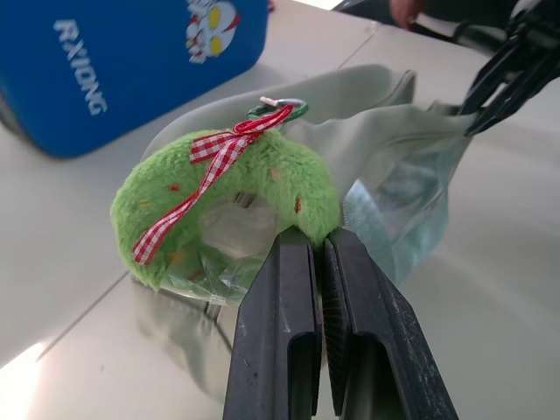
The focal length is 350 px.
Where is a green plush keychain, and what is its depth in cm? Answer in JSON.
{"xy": [205, 166], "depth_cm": 9.8}
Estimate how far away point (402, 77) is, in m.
0.229
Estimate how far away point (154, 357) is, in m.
0.249
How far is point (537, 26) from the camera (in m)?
0.224
